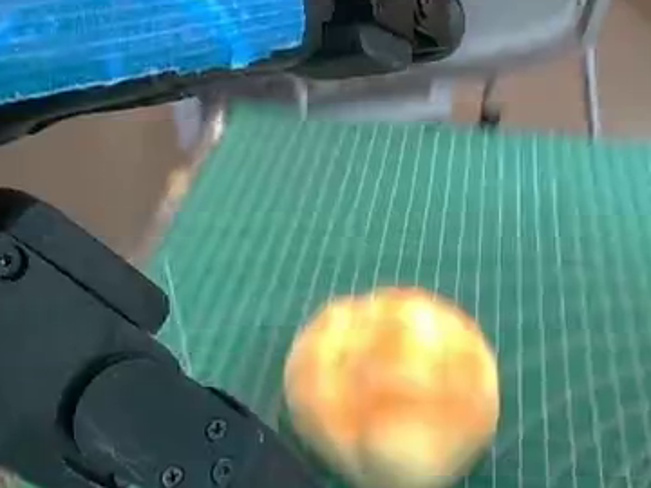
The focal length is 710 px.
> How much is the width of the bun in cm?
8.4 cm
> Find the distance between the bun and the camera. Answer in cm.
23.4 cm
